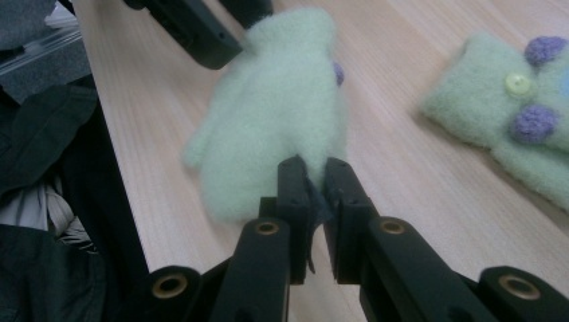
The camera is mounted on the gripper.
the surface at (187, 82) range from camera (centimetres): 17.9
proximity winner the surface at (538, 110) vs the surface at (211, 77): surface at (538, 110)
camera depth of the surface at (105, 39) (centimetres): 20.2
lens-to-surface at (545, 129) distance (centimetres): 12.3
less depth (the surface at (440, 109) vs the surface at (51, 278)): surface at (440, 109)
